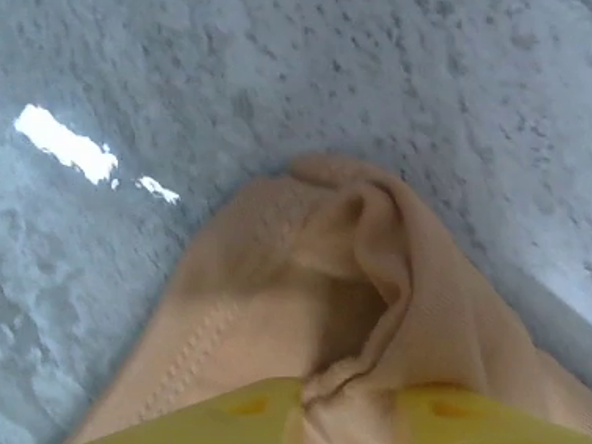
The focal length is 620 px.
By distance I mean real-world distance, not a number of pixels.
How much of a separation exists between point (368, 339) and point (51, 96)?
0.204 ft

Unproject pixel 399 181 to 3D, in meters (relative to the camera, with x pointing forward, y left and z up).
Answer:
(0.095, -0.016, 0.006)

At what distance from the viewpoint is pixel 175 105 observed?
93 millimetres

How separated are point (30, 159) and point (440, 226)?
65mm

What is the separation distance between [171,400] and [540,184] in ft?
0.242

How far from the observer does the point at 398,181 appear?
0.095m

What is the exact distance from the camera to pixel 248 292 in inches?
4.04

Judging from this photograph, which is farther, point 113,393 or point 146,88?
point 113,393

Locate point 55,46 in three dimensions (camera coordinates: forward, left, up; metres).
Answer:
(0.089, 0.035, 0.025)

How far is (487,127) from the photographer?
0.308 ft

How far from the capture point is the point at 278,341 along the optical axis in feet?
0.347

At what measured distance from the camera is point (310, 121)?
0.094 m

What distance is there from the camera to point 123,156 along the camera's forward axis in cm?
9.8

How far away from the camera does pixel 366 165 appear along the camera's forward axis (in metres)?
0.096

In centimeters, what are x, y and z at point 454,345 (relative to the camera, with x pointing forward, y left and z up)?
(9.1, -2.4, -1.8)

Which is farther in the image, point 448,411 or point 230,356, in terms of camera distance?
point 230,356

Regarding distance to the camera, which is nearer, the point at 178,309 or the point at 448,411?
the point at 448,411

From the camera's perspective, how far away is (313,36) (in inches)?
3.46

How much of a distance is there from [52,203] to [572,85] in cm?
8.4

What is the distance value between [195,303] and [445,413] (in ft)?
0.148

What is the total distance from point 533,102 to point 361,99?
1.05 inches
